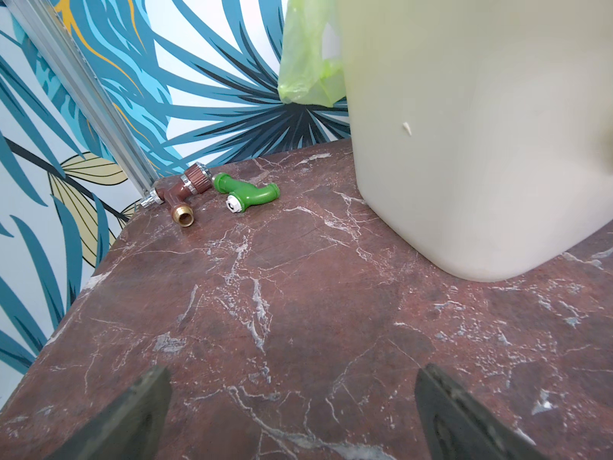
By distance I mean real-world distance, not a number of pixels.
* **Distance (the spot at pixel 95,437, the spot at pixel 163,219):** 33.9 cm
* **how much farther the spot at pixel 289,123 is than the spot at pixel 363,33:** 25.9 cm
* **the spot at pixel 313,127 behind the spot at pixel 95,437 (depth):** 37.7 cm
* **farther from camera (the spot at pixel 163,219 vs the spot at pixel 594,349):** the spot at pixel 163,219
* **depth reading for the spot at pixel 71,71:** 35.1 cm
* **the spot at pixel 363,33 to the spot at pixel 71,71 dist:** 42.7 cm
